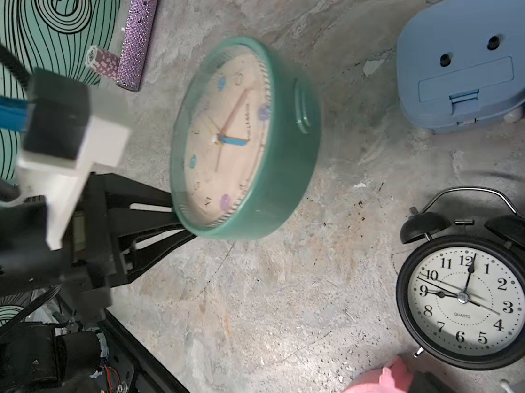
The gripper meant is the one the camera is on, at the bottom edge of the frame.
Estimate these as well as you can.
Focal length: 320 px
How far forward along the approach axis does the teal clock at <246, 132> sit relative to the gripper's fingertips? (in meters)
0.142 m ahead.
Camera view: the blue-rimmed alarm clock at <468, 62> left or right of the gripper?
Going by the photo, right.
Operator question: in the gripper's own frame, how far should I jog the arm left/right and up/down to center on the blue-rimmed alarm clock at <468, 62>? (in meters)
The gripper should go 0.161 m right and 0.075 m up.
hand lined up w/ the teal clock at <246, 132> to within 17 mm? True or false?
false
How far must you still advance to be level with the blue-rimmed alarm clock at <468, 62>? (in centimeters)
It's 19.2 cm.
